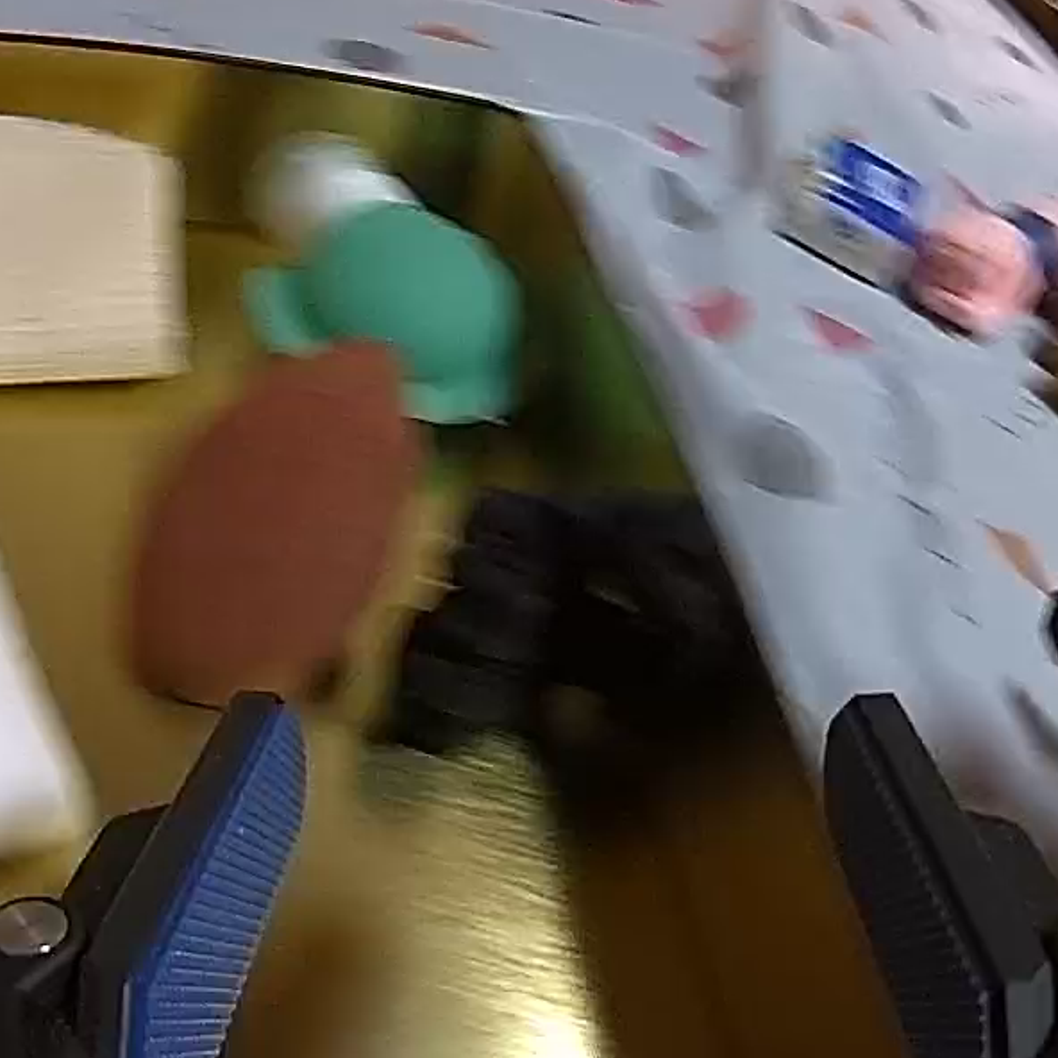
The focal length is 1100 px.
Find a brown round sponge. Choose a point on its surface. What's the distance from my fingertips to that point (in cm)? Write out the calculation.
Where the fingertips would meet: pixel (559, 703), depth ≈ 13.1 cm
Brown round sponge: pixel (274, 522), depth ≈ 18.5 cm
Forward = object depth - fingertip depth = 18.5 - 13.1 = 5.4 cm
Right of the fingertips ≈ -5.0 cm
Down from the fingertips ≈ -1.7 cm
Straight-line distance = √(forward² + right² + down²) = √(5.4² + (-5.0)² + (-1.7)²) = 7.6 cm
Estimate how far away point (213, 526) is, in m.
0.18
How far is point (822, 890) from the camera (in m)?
0.15
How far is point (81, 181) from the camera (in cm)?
24.9
